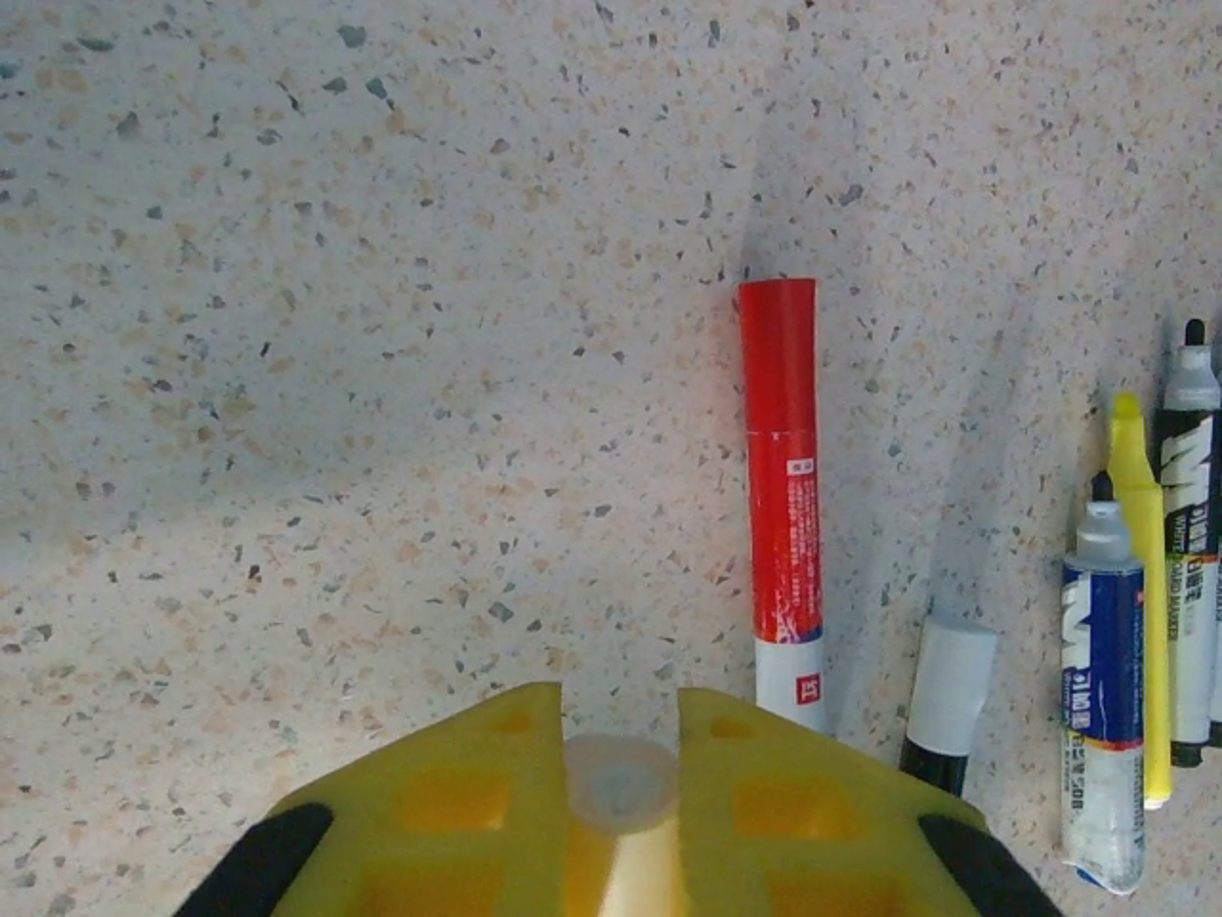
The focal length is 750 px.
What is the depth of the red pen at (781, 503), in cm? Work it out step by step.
Real span ~ 1.4 cm
Edges: (749, 504), (818, 503)
Span in the image = sqrt((818 - 749)**2 + (504 - 503)**2) = 69 px
Depth = focal length * real span / span in the image = 750 * 1.4 / 69 = 15.2 cm
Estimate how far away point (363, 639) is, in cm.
13.5
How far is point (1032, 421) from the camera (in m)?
0.200
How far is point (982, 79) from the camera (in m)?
0.182
